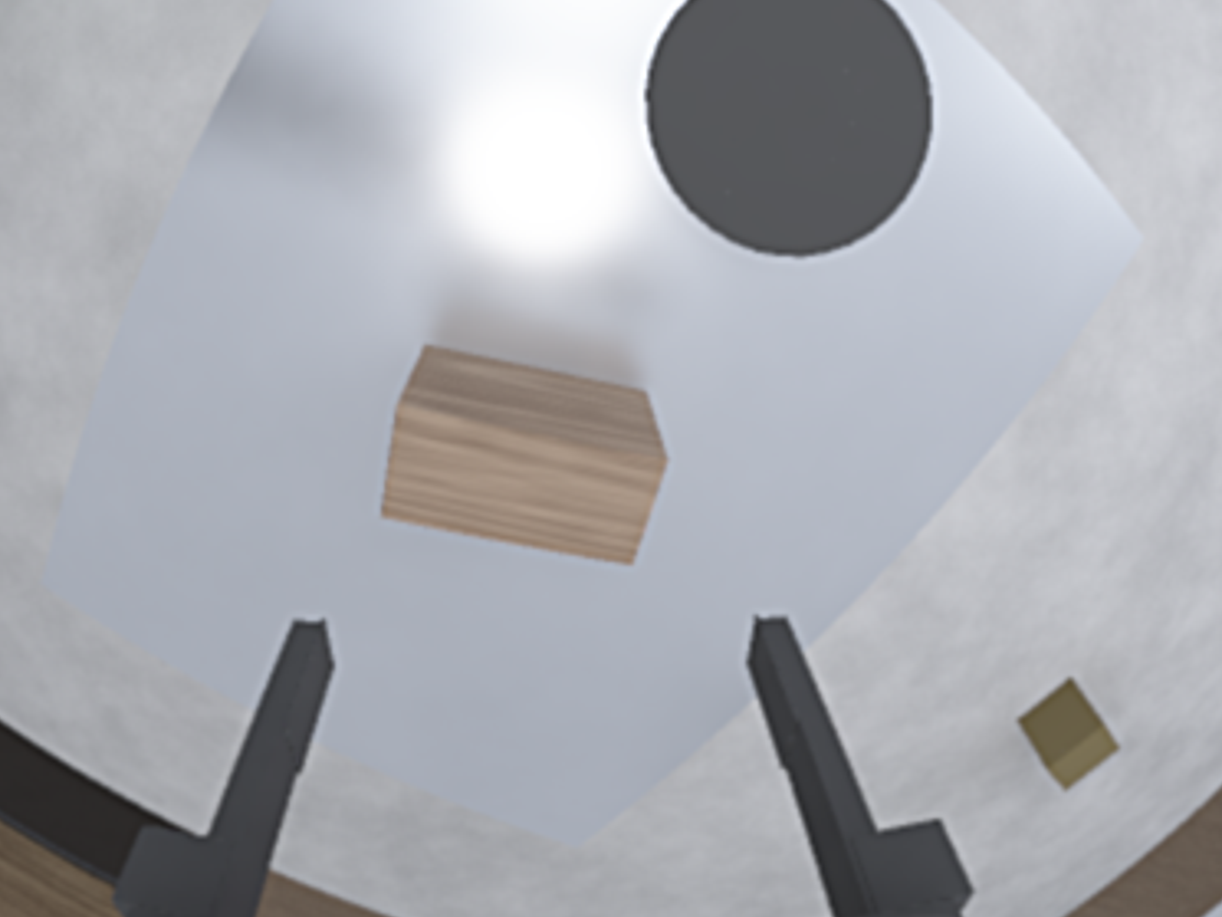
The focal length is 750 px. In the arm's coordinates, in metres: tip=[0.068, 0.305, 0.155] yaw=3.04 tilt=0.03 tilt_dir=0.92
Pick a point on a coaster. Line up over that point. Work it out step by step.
Coaster: at (790, 106)
Where the gripper would land: (542, 486)
Offset right in the image ~ 0.079 m
Offset up in the image ~ 0.107 m
Image right, in the arm's axes = (cos(yaw), sin(yaw)) = (cos(3.04), sin(3.04)) = (-0.995, 0.101)
Image up, in the arm's axes = (-sin(yaw), cos(yaw)) = (-0.101, -0.995)
Move = offset right * image right + offset up * image up = 0.079 * (-0.995, 0.101) + 0.107 * (-0.101, -0.995) = (-0.089, -0.098) m
Target = tip + move = (0.068, 0.305) + (-0.089, -0.098) = (-0.021, 0.207) m
Distance to move = sqrt((-0.089)**2 + (-0.098)**2) = 0.132 m
Lined up before the move (within 0.02 m)? 0.132 >= 0.02, so no
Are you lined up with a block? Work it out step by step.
Block: at (523, 455)
Where the gripper would land: (542, 486)
Offset right in the image ~ -0.005 m
Offset up in the image ~ 0.011 m
Image right, in the arm's axes = (cos(yaw), sin(yaw)) = (cos(3.04), sin(3.04)) = (-0.995, 0.101)
Image up, in the arm's axes = (-sin(yaw), cos(yaw)) = (-0.101, -0.995)
Move = offset right * image right + offset up * image up = -0.005 * (-0.995, 0.101) + 0.011 * (-0.101, -0.995) = (0.004, -0.011) m
Target = tip + move = (0.068, 0.305) + (0.004, -0.011) = (0.072, 0.294) m
Distance to move = sqrt(0.004**2 + (-0.011)**2) = 0.012 m
Lined up (within 0.02 m)? 0.012 < 0.02, so yes
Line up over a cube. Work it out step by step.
Cube: at (1069, 734)
Where the gripper would land: (542, 486)
Offset right in the image ~ 0.277 m
Offset up in the image ~ -0.177 m
Image right, in the arm's axes = (cos(yaw), sin(yaw)) = (cos(3.04), sin(3.04)) = (-0.995, 0.101)
Image up, in the arm's axes = (-sin(yaw), cos(yaw)) = (-0.101, -0.995)
Move = offset right * image right + offset up * image up = 0.277 * (-0.995, 0.101) + (-0.177) * (-0.101, -0.995) = (-0.258, 0.204) m
Target = tip + move = (0.068, 0.305) + (-0.258, 0.204) = (-0.190, 0.509) m
Distance to move = sqrt((-0.258)**2 + 0.204**2) = 0.329 m
Lined up before the move (within 0.02 m)? 0.329 >= 0.02, so no
